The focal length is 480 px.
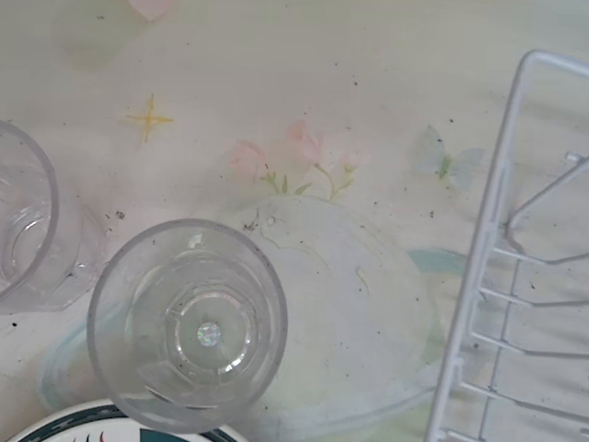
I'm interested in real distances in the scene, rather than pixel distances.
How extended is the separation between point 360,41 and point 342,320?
17.7cm

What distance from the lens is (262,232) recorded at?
0.30 m

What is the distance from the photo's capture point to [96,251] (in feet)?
0.95

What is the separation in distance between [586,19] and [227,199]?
27.6 cm

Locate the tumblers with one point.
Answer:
(186, 326)

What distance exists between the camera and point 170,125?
0.32 m

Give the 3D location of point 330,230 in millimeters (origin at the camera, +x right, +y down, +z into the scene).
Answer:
(22, 6, 304)

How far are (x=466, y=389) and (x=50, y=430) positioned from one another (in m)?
0.23

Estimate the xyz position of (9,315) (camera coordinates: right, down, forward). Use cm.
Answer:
(-17.0, 5.3, 28.3)

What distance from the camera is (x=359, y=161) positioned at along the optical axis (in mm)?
316

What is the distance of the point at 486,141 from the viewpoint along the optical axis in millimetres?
323

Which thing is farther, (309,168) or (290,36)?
(290,36)

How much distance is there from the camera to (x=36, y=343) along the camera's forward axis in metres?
0.28

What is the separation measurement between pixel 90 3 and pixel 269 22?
0.400 feet

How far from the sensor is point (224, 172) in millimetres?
311

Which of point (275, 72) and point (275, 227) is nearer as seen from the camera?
point (275, 227)

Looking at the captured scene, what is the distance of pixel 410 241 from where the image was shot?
0.30 m

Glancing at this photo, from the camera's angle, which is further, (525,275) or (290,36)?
(290,36)
